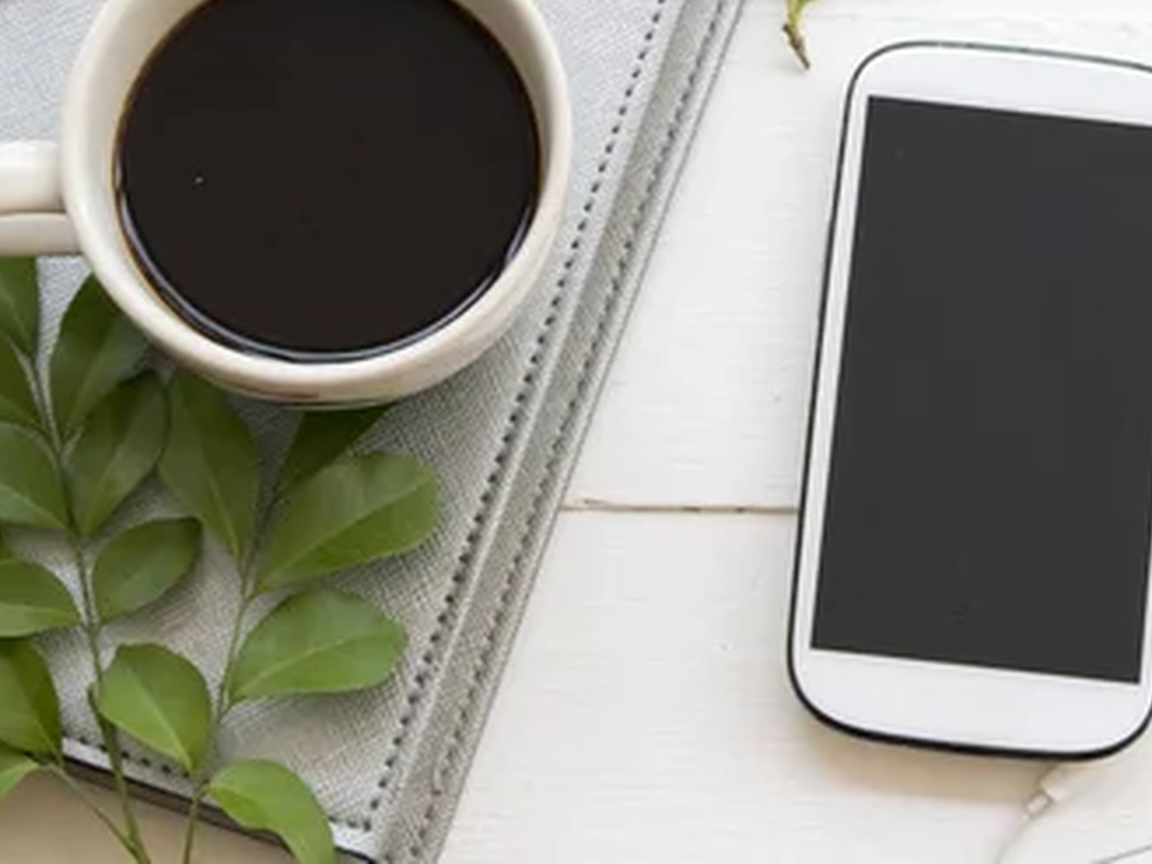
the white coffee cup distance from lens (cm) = 56.7
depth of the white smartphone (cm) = 65.7
